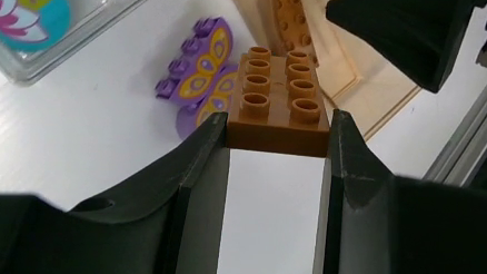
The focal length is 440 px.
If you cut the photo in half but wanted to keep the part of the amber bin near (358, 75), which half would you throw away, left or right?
left
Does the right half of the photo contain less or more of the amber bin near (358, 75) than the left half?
more
